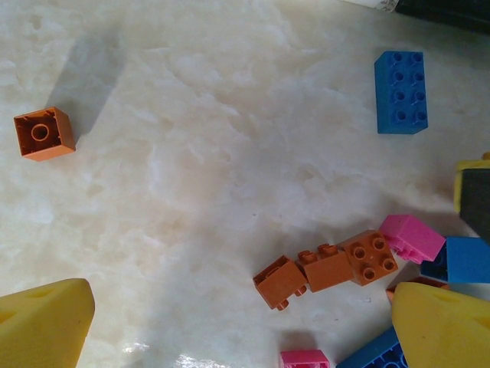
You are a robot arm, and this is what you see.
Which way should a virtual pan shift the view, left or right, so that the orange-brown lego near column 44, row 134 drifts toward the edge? right
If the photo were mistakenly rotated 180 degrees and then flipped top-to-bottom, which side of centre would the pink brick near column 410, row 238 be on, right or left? left
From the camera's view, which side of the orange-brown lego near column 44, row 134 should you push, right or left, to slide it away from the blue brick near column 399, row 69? right
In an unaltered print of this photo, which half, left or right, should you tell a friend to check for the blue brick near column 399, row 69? right
